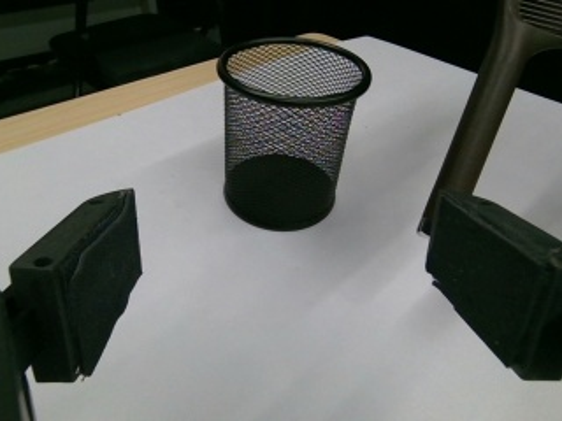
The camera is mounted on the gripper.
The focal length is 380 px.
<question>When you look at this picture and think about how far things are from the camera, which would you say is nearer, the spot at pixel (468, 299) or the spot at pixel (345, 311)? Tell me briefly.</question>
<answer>The spot at pixel (468, 299) is closest.</answer>
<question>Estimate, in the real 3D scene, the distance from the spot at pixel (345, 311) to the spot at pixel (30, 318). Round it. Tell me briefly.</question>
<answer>roughly 18cm</answer>
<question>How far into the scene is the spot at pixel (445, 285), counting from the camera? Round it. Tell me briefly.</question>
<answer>It's 10cm away.</answer>
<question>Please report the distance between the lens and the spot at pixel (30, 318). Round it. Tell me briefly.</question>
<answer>7cm.</answer>
